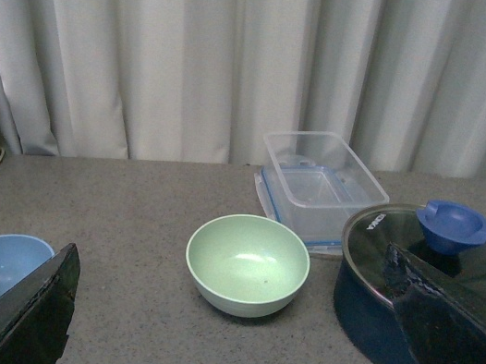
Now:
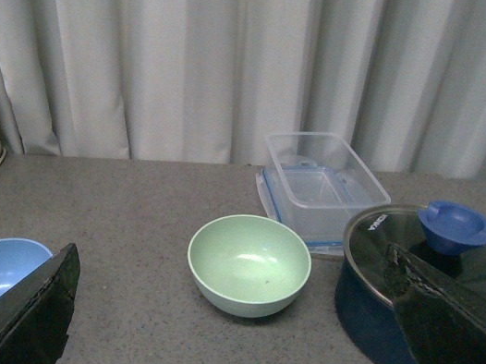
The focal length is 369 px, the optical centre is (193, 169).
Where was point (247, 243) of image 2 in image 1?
[245, 243]
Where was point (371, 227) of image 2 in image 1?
[370, 227]
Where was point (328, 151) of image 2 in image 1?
[327, 150]
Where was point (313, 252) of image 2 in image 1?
[312, 252]
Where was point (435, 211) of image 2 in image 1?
[434, 210]
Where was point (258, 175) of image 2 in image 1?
[256, 175]
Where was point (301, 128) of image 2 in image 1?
[300, 128]
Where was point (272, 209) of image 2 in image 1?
[270, 208]
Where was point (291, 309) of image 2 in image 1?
[290, 308]
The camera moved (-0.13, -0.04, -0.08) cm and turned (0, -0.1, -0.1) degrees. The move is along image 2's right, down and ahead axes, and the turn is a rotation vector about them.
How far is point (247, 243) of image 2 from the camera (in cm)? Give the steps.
Match in image 1: (245, 243)
Lens distortion: small
Corrected for the turn = (245, 243) rotated by (0, 0.1, 0.1) degrees = (246, 243)
Shift in x = 246 - 247 = -1 px, too small to triangulate
Depth by eye ≈ 45.6 cm
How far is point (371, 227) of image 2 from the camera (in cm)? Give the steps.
Match in image 1: (370, 227)
Lens distortion: small
Corrected for the turn = (370, 227) rotated by (0, 0.1, 0.1) degrees = (371, 227)
Shift in x = 371 - 371 = 0 px, too small to triangulate
Depth by eye ≈ 38.2 cm
